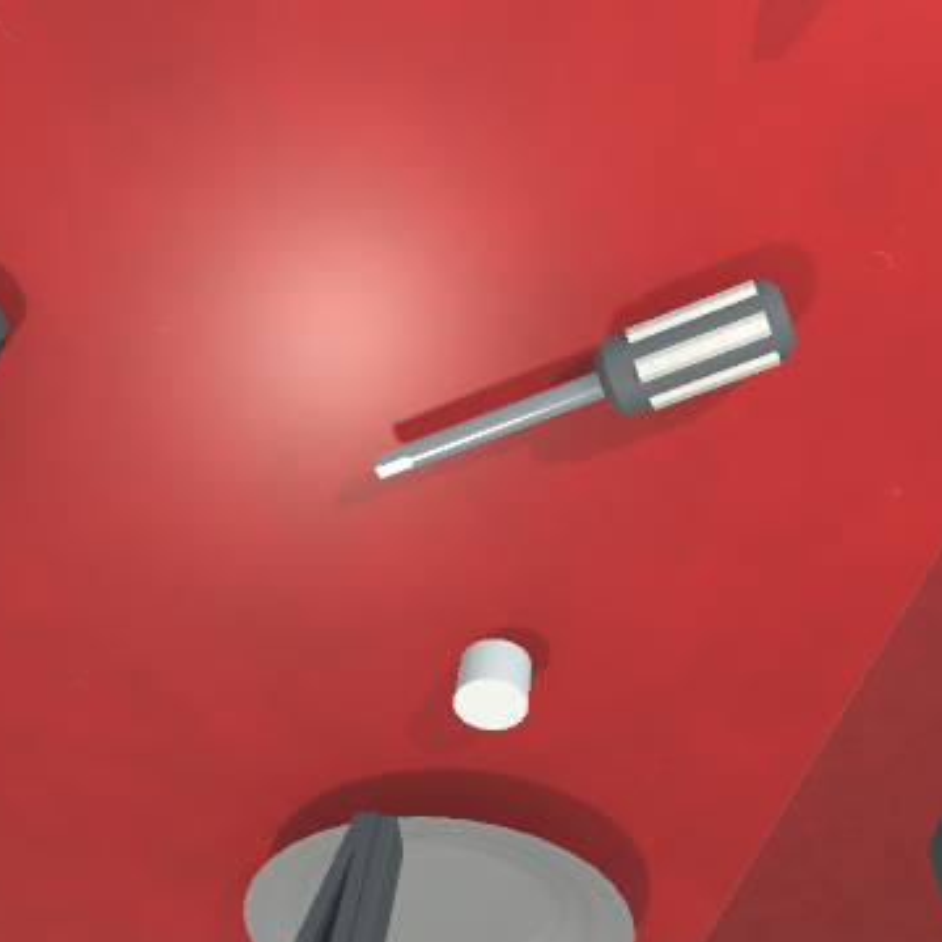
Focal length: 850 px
The off-center distance of the plate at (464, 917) from the gripper centerline is 2.5 inches left.
Relative to my fingers, the cap is on my left.
Ignoring sideways offset, the surface at (51, 660) is ahead of the fingertips along the gripper's axis by 5.7 inches.
The gap from the gripper tips to the screwdriver seen at (639, 370) is around 4.7 inches.
I need to move sideways to line up with the surface at (51, 660), and the move is 7.4 inches left.
The camera is separated from the plate by 14.2 inches.
Along the gripper's pointing direction, the cap lies ahead of the fingertips by 4.9 inches.
